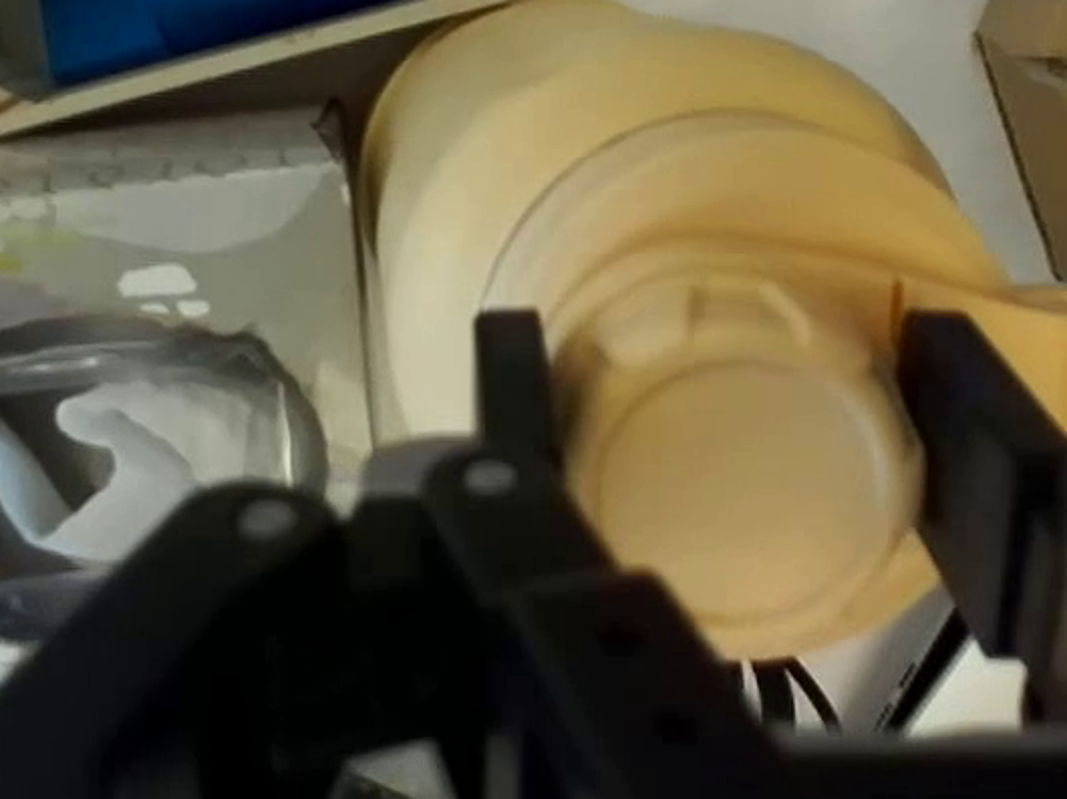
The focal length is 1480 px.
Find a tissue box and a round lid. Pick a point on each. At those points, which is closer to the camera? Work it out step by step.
Tissue box: pixel (145, 230), depth ≈ 28.1 cm
Round lid: pixel (745, 451), depth ≈ 16.2 cm
Compare the depths: 16.2 < 28.1
Answer: round lid
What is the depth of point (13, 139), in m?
0.353
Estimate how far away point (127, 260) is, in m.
0.281
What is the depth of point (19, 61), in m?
0.391
